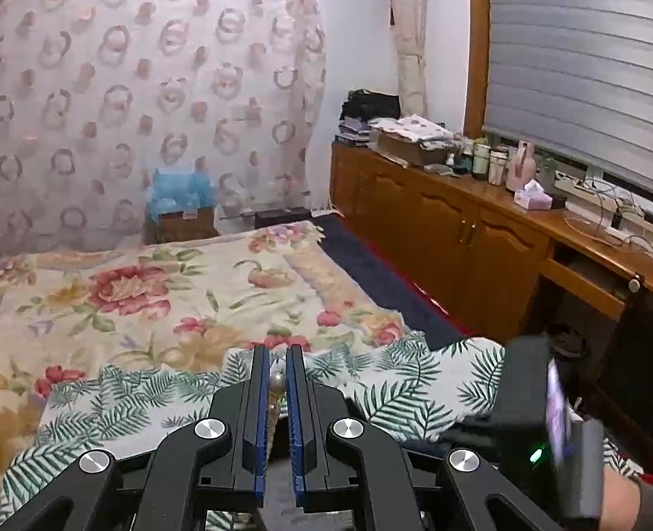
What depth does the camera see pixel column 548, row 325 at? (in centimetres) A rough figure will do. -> About 153 centimetres.
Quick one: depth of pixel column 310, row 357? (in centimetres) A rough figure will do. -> I'd estimate 76 centimetres.
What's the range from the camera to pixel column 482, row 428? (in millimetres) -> Pixel column 482, row 428 sits about 253 millimetres away.
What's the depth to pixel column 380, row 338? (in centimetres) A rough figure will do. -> It's about 97 centimetres away.
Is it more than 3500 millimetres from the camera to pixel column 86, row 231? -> nope
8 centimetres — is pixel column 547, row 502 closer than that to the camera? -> nope
